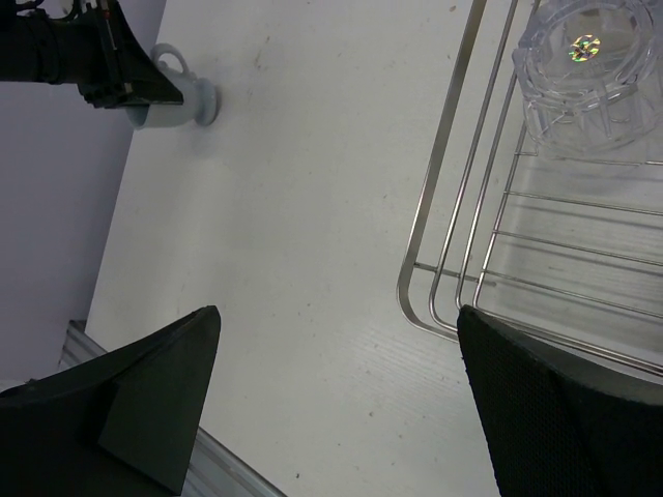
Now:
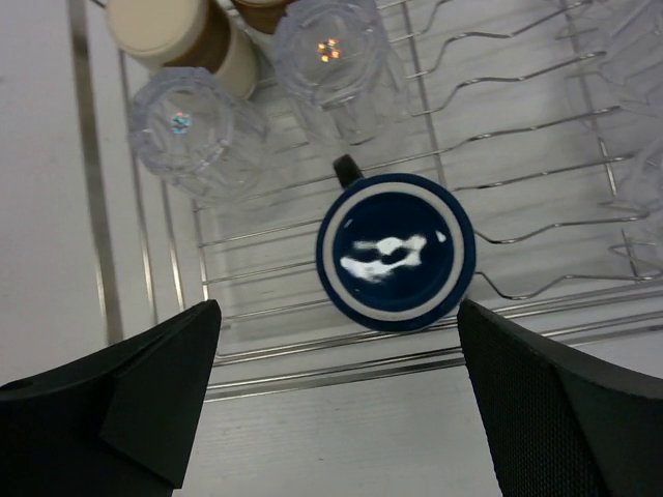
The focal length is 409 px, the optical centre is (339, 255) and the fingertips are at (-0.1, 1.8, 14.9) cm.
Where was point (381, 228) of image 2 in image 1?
out of view
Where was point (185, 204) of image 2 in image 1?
[512, 145]
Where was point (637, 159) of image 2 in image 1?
out of view
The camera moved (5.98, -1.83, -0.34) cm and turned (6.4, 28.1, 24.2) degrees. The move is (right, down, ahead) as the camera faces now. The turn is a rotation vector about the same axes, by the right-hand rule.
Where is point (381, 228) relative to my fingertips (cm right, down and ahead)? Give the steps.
Match in image 1: out of view, so can't triangulate
Estimated depth: about 20.7 cm
Right of the camera = (x - centre x) * depth / focal length = (381 - 339) * 20.7 / 409 = 2.1 cm
Down from the camera = (y - centre y) * depth / focal length = (228 - 255) * 20.7 / 409 = -1.4 cm
From the fingertips = (right, down, depth) - fingertips = (2.1, -1.4, 20.7) - (-0.1, 1.8, 14.9) = (2.2, -3.2, 5.8) cm
Is that point where the fingertips would close? no
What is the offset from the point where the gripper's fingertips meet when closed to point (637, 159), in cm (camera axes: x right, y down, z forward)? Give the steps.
Match in image 1: out of view, so can't triangulate
Estimated depth: about 28.7 cm
Right of the camera: about 21.2 cm
Down from the camera: about -6.8 cm
From the fingertips = (right, down, depth) - fingertips = (21.2, -6.8, 28.7) - (-0.1, 1.8, 14.9) = (21.3, -8.6, 13.8) cm
Is that point where the fingertips would close? no
